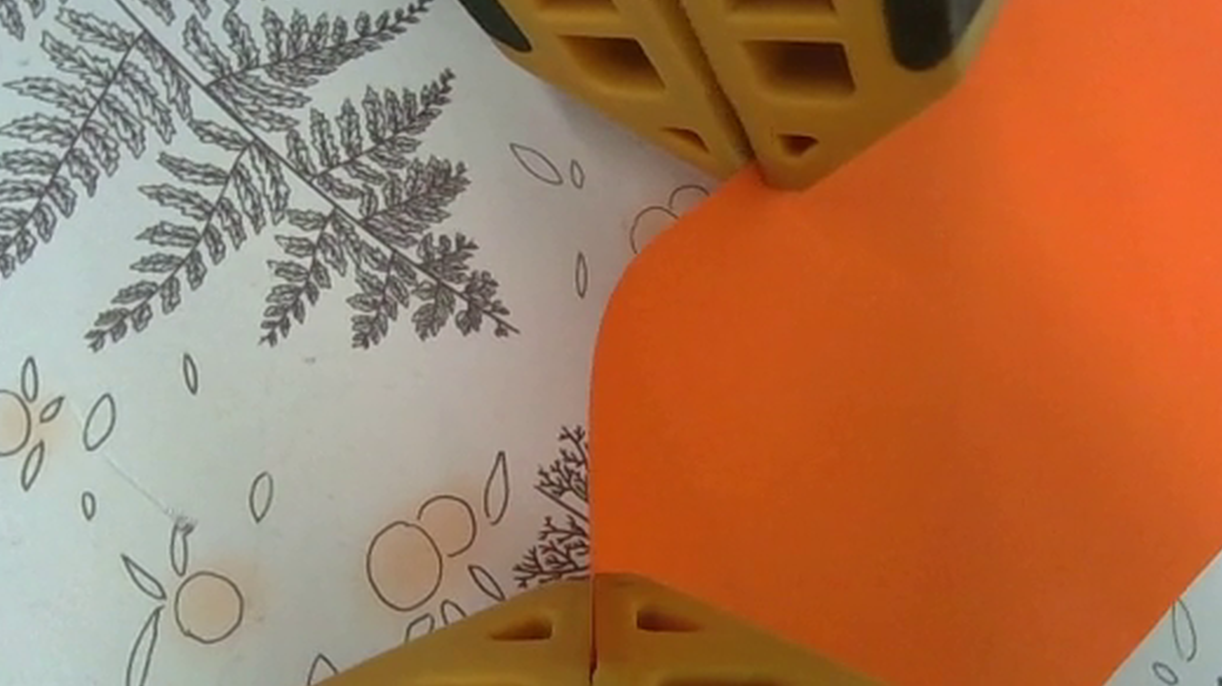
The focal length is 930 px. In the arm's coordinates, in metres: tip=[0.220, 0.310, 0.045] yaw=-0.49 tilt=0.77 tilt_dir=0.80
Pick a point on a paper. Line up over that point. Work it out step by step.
Paper: pixel (962, 431)
Going straight down, the gripper lands at: (534, 608)
Gap right in the image ≈ 0.066 m
Gap up in the image ≈ 0.024 m
Image right, in the arm's axes = (cos(yaw), sin(yaw)) = (cos(-0.49), sin(-0.49)) = (0.882, -0.471)
Image up, in the arm's axes = (-sin(yaw), cos(yaw)) = (0.471, 0.882)
Move = gap right × image right + gap up × image up = 0.066 × (0.882, -0.471) + 0.024 × (0.471, 0.882) = (0.070, -0.010) m
New position = tip + move = (0.220, 0.310) + (0.070, -0.010) = (0.290, 0.300) m
Distance to move = √(0.070² + (-0.010)²) = 0.071 m
Lined up before moving (within 0.02 m)? 0.071 ≥ 0.02, so no
